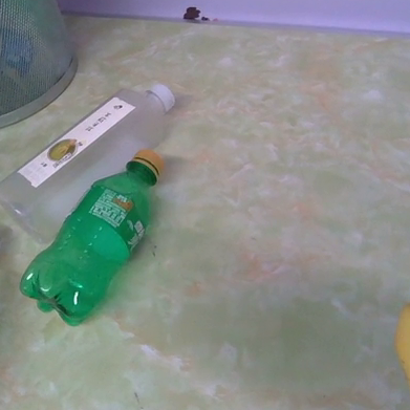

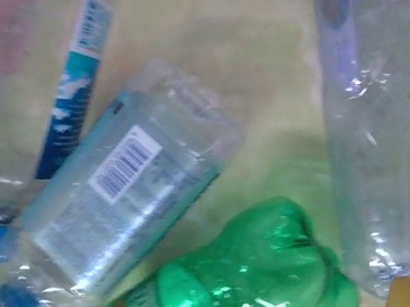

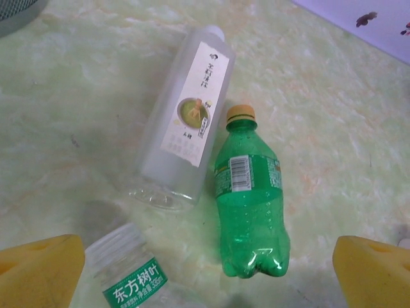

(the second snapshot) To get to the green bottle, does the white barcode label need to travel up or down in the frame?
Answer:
down
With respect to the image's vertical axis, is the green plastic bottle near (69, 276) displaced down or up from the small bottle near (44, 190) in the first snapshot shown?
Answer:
down
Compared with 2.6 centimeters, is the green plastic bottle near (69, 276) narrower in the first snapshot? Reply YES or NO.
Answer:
NO
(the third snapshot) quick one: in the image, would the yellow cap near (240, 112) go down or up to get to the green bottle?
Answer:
down
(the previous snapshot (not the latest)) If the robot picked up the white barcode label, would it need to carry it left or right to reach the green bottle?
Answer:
right
